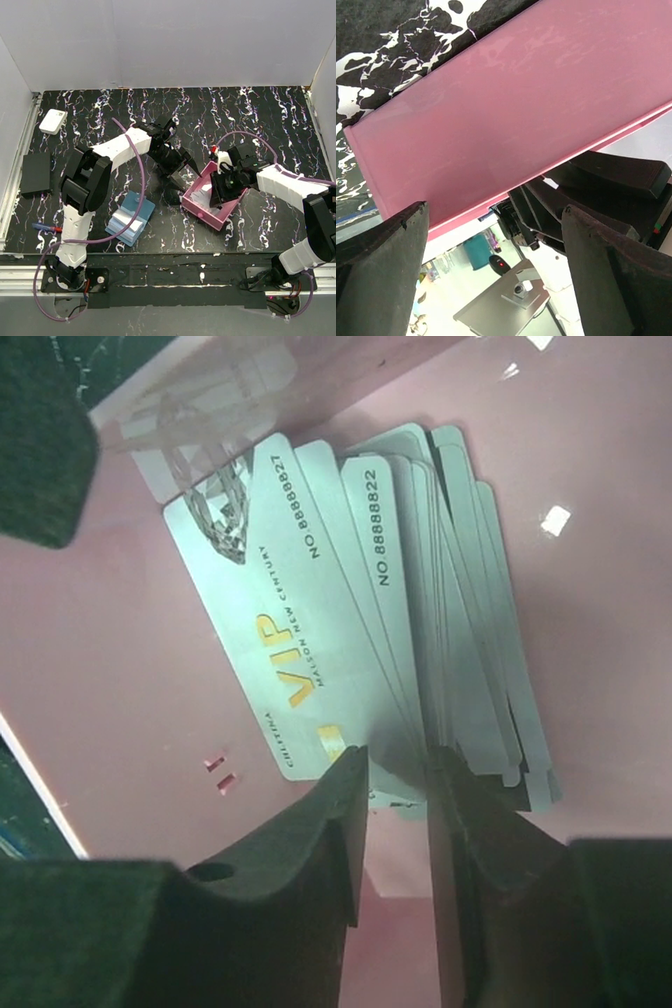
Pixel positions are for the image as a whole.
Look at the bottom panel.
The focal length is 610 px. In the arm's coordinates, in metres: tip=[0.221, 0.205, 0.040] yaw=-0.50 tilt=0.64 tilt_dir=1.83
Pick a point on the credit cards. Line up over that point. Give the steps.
Credit cards: pixel (343, 604)
Going straight down, the gripper lands at: (393, 730)
Gap right in the image ~ -0.013 m
Gap up in the image ~ 0.032 m
Image right, in the arm's axes = (cos(yaw), sin(yaw)) = (cos(-0.50), sin(-0.50)) = (0.878, -0.479)
Image up, in the arm's axes = (-sin(yaw), cos(yaw)) = (0.479, 0.878)
Move = gap right * image right + gap up * image up = -0.013 * (0.878, -0.479) + 0.032 * (0.479, 0.878) = (0.004, 0.034) m
New position = tip + move = (0.221, 0.205) + (0.004, 0.034) = (0.225, 0.239) m
Length of the move = sqrt(0.004**2 + 0.034**2) = 0.034 m
Lined up to begin with (within 0.02 m)? 0.034 >= 0.02, so no
